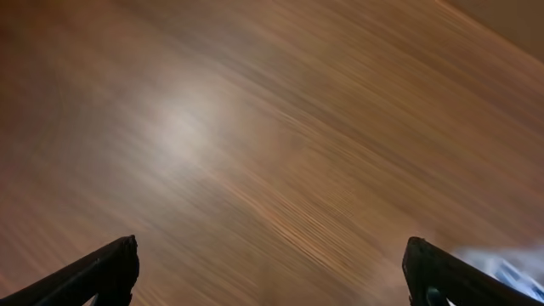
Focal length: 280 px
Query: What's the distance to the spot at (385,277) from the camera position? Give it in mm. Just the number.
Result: 290
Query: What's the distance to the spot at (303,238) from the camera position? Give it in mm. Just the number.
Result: 295
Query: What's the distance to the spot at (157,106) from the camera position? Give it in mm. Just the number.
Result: 319
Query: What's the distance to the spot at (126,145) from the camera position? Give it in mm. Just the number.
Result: 307
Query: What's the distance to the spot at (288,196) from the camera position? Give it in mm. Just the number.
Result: 304
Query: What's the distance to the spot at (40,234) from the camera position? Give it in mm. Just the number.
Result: 281
